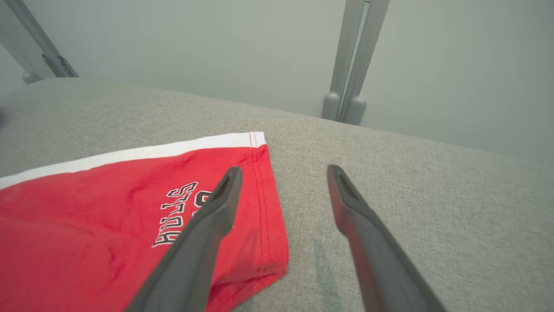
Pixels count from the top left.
How big is the depth gap between pixel (135, 59) and pixel (92, 245)? Answer in centimeters.
Roughly 50.9 cm

pixel (381, 57) further from lens than pixel (368, 178)
Write 1 for yes and 0 for no.
1

Depth comparison between pixel (270, 32) and pixel (437, 203): which is farther?
Pixel (270, 32)

